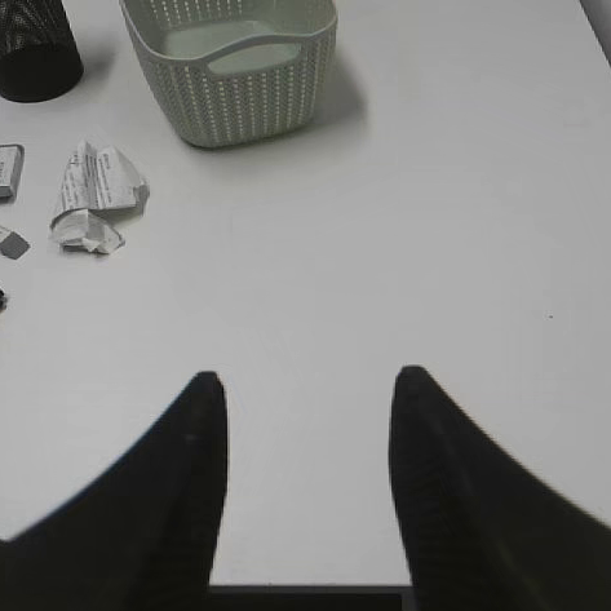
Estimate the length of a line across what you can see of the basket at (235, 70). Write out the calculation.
Real span ≈ 13.2 cm
Edges: (145, 73), (326, 73)
Apparent span = 326 − 145 = 181 px
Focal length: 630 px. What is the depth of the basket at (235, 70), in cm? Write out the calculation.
Depth = focal length × real span ÷ apparent span = 630 × 13.2 ÷ 181 = 45.9 cm
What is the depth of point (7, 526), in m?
0.329
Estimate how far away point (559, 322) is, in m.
0.401
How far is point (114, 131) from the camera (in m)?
0.519
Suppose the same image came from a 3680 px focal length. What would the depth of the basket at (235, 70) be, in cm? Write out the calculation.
Depth = focal length × real span ÷ apparent span = 3680 × 13.2 ÷ 181 = 268.4 cm
